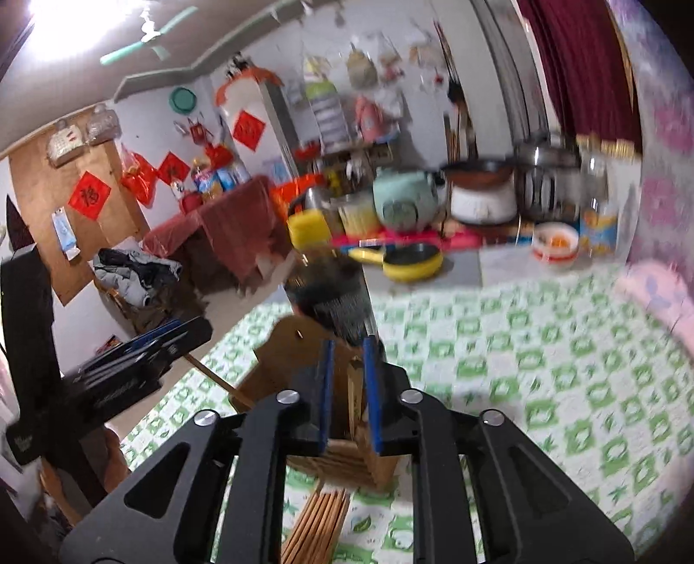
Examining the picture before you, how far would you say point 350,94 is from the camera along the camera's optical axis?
6.424 feet

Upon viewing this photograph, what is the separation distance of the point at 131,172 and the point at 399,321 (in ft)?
8.357

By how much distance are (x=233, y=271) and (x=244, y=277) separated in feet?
0.420

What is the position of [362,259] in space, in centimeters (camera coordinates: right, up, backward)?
(4.3, 5.2, -75.8)

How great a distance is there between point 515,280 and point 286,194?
6.257 feet

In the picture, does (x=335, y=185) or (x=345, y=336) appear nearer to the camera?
(x=345, y=336)

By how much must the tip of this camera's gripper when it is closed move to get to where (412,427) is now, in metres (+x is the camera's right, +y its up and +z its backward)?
(0.018, -0.007, 0.063)

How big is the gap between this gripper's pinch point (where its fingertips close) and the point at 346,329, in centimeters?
10.0

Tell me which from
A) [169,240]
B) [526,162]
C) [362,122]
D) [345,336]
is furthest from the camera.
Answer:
[362,122]

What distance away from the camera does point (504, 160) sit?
0.710m

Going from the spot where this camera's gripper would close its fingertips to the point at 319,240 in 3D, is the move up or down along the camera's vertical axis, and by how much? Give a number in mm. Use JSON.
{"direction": "up", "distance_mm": 68}

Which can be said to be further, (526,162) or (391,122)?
(391,122)

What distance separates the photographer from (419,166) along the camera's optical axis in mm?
2208

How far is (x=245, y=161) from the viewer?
234.1 centimetres

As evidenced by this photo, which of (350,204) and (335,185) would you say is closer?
(350,204)

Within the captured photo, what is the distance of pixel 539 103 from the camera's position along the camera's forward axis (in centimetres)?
107.6

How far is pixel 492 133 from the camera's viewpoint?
163.0 cm

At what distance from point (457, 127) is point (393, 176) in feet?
5.024

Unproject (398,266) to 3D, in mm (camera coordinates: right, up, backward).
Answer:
(119, 26, -621)

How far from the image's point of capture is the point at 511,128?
5.038 ft

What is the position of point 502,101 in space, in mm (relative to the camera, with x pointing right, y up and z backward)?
(1173, 1333, -1444)

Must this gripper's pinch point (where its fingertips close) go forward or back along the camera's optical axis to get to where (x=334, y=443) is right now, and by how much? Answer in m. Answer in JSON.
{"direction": "forward", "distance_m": 0.055}

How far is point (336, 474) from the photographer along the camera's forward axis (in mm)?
225

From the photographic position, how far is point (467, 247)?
70.7cm

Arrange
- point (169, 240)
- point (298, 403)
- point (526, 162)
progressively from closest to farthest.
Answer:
point (298, 403)
point (526, 162)
point (169, 240)

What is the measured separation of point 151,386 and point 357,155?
2.141m

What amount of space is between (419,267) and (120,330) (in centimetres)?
232.5
